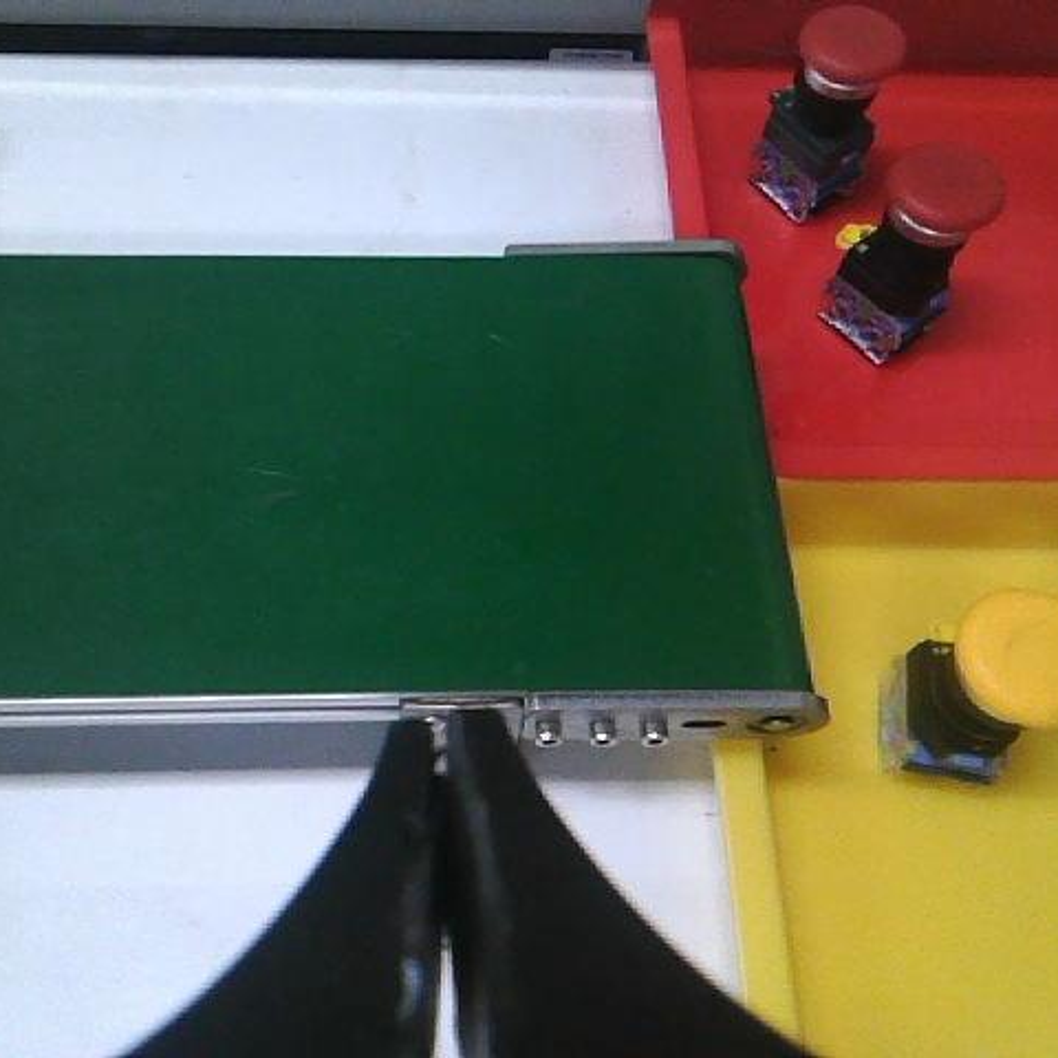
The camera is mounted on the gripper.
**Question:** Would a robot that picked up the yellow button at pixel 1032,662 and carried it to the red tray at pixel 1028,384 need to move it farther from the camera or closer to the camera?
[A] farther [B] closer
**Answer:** A

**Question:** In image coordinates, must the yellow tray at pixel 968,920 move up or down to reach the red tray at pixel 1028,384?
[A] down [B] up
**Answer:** B

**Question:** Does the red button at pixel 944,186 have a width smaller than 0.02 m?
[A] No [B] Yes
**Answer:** A

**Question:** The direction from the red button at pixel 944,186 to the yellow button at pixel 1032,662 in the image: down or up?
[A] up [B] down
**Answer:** B

